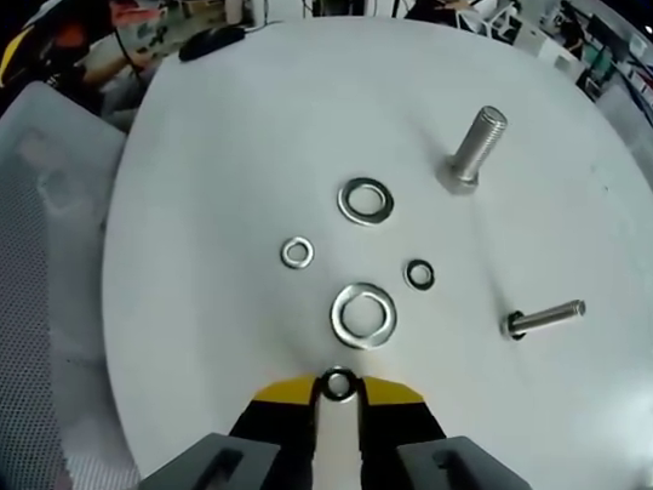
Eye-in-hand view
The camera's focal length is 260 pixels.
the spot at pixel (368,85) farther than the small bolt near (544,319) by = 127mm.
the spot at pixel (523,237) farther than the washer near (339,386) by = 38mm.
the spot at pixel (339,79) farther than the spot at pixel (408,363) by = 106mm.
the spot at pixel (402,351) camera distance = 122mm.
